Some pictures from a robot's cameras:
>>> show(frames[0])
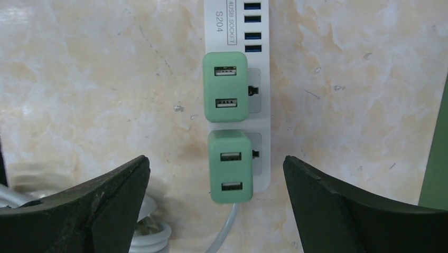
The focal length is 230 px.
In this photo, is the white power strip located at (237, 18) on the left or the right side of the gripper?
right
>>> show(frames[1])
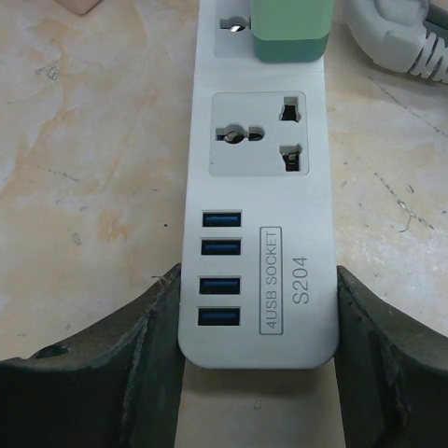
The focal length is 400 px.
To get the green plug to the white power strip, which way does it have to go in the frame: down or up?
down
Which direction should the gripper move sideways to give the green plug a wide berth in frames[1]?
left
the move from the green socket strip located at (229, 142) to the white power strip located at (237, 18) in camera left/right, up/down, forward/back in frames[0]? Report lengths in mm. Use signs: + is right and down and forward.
(+7, -90, +37)
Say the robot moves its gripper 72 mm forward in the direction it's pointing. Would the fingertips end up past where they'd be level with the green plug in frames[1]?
yep
